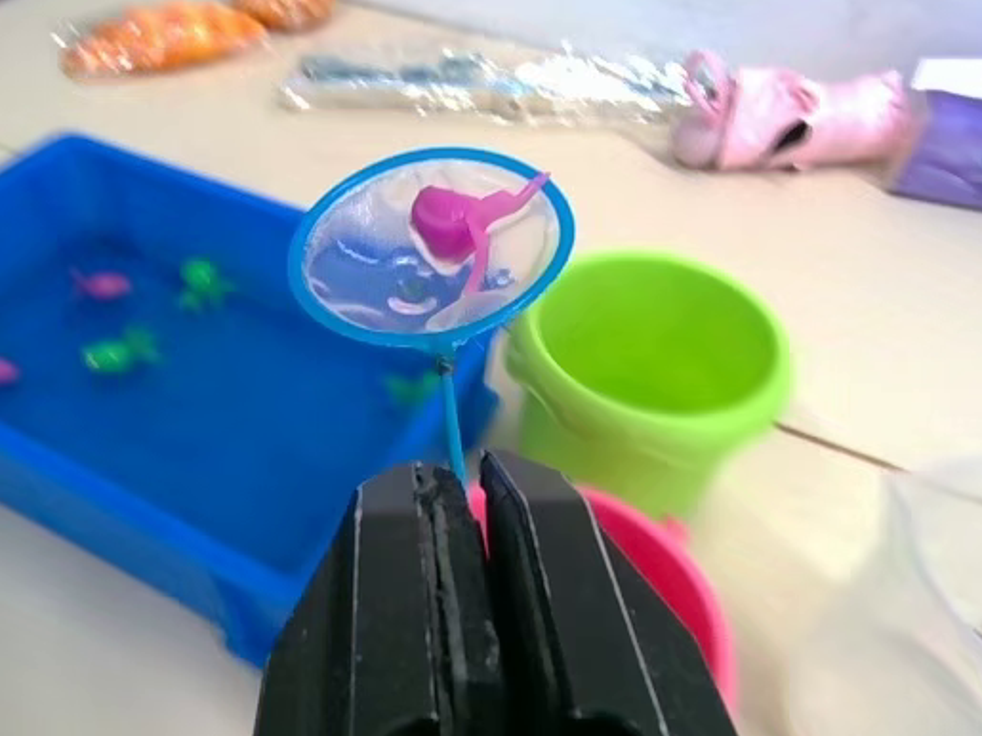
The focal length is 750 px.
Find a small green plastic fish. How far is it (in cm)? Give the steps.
Pixel: (111, 357)
Opposite edges: (85, 366), (153, 340)
Size in the image = √((153 − 85)² + (366 − 340)²) = 73 px
True size ≈ 3.5 cm
Distance from the camera = focal length × true size ÷ size in the image = 750 × 3.5 ÷ 73 = 36.0 cm
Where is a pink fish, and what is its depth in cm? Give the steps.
Pixel: (103, 286)
Opposite edges: (74, 284), (129, 287)
Size in the image = √((129 − 74)² + (287 − 284)²) = 55 px
True size ≈ 3.0 cm
Distance from the camera = focal length × true size ÷ size in the image = 750 × 3.0 ÷ 55 = 40.9 cm
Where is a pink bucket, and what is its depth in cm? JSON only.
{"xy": [649, 544], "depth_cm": 24.9}
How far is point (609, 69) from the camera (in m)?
0.607
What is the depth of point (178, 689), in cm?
26.8
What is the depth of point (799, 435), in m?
0.361
